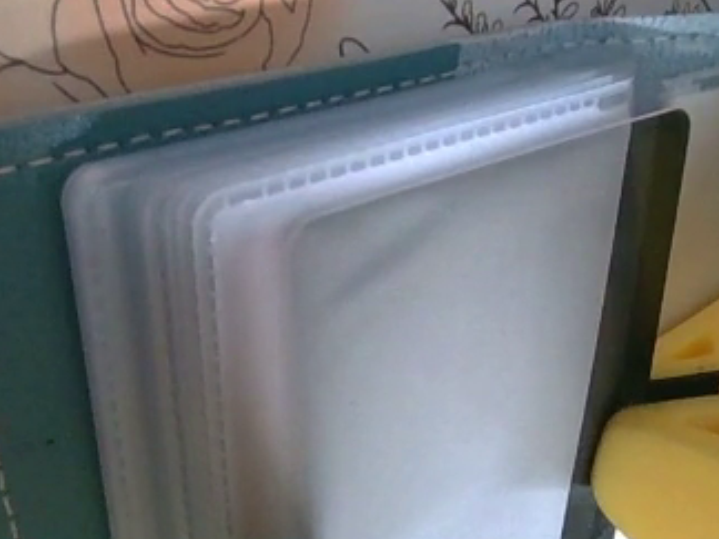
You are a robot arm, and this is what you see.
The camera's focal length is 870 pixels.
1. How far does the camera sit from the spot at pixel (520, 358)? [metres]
Approximately 0.102 m.
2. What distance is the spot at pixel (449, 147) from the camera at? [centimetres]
Somewhere near 8.4 cm.
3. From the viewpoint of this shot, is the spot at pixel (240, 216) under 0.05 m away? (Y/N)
N
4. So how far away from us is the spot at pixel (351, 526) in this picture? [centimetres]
Around 9.4 cm.
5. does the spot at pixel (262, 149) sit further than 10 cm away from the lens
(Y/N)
N
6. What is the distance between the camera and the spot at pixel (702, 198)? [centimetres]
About 11.6 cm from the camera.
